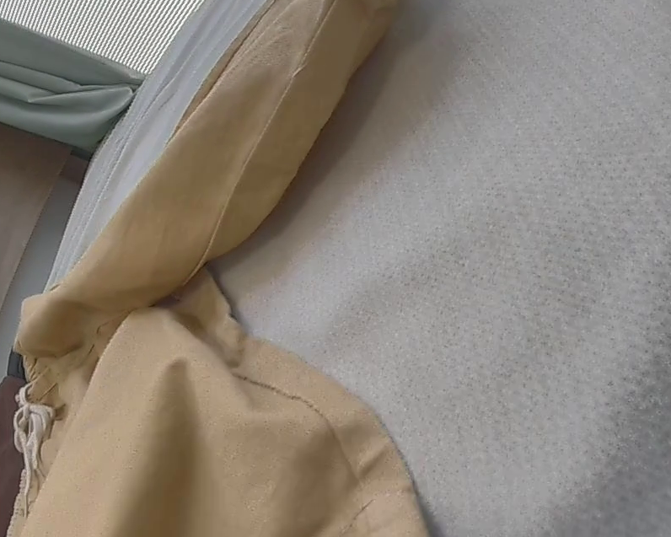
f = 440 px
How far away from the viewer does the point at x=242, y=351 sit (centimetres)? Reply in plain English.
The depth is 14.5 cm.

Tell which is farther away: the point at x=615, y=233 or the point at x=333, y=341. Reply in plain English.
the point at x=333, y=341

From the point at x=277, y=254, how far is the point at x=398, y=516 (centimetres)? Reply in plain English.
Straight line: 10.2 cm.

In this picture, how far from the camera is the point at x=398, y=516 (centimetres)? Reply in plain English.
Somewhere near 7.8 cm.

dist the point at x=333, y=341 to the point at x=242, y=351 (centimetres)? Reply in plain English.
Around 4.3 cm.

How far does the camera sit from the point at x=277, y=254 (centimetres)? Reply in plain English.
Depth: 15.8 cm.

